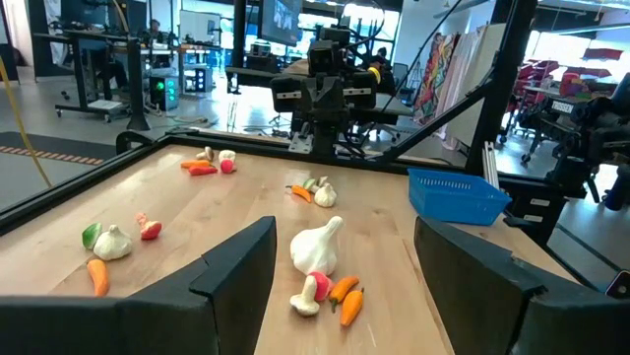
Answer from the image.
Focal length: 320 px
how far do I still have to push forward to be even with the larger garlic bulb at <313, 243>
0.215 metres.
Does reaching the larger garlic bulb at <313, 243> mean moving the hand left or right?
Looks like left.
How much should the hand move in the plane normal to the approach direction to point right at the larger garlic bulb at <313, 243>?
You'd move 0.015 metres left and 0.131 metres down.
